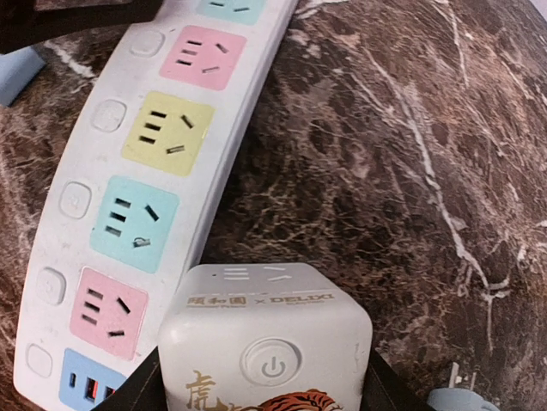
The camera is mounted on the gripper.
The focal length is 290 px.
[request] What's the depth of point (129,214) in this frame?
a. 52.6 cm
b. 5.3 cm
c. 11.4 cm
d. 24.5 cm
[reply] c
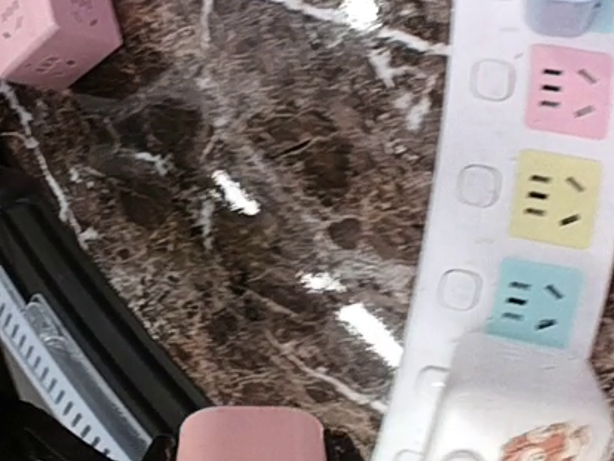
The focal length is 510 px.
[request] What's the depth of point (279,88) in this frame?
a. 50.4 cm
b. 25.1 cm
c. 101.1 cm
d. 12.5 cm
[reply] b
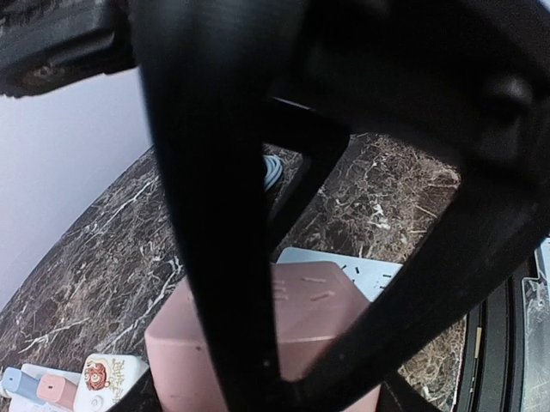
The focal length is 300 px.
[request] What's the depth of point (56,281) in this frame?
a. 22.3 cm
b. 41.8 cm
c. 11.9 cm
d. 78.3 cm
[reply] b
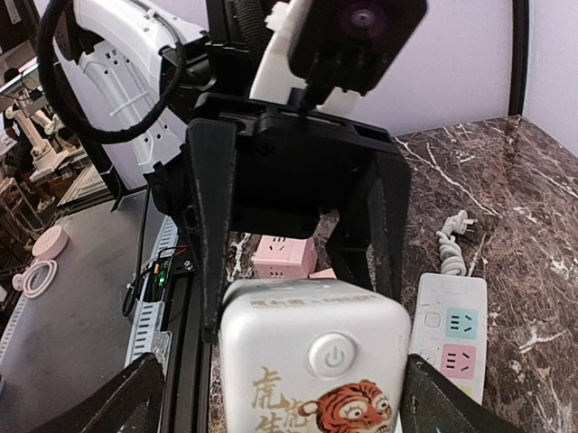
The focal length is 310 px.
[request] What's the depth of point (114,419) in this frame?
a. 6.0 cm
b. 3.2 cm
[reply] a
